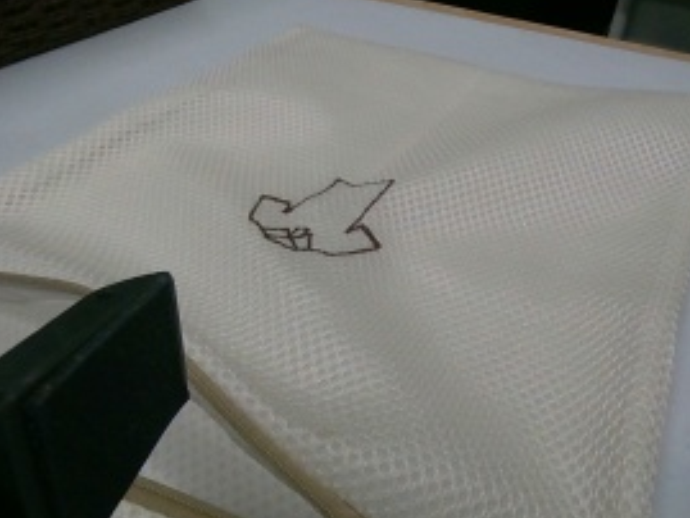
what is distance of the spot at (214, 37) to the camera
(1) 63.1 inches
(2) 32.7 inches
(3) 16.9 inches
(3) 16.9 inches
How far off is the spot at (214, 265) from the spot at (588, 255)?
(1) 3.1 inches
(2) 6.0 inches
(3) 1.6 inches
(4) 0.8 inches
(2) 6.0 inches
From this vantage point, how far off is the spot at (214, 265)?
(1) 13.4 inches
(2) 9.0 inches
(2) 9.0 inches
